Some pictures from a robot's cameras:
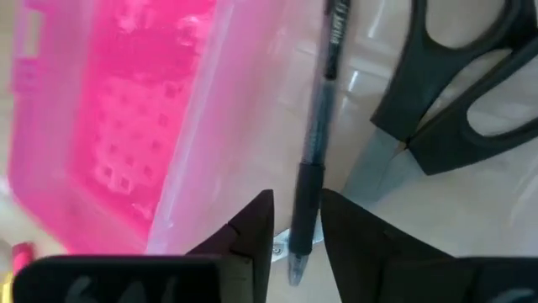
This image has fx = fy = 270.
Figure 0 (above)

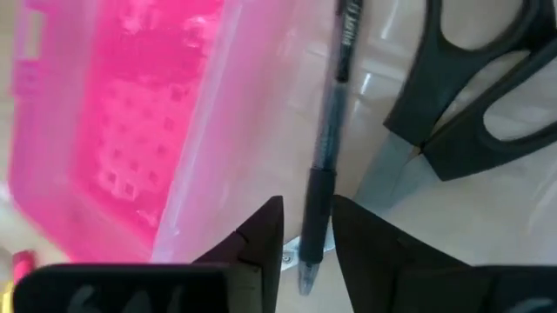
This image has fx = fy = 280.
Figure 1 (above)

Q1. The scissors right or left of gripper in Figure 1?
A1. right

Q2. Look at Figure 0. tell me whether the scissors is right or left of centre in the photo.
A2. right

